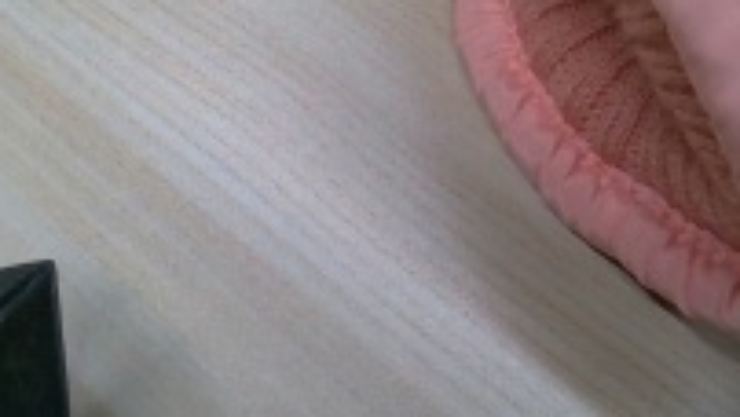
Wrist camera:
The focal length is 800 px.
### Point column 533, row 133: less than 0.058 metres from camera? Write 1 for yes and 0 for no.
0

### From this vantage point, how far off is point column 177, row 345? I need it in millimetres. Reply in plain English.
The camera is separated from point column 177, row 345 by 103 millimetres.

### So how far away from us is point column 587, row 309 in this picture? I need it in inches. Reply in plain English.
From where the picture was taken, point column 587, row 309 is about 4.2 inches away.

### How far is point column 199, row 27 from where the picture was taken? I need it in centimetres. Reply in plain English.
Relative to the camera, point column 199, row 27 sits at a depth of 12.9 centimetres.

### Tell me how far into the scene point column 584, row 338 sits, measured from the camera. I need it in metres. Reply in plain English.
Relative to the camera, point column 584, row 338 sits at a depth of 0.104 metres.

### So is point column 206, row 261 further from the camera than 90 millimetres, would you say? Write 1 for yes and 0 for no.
1

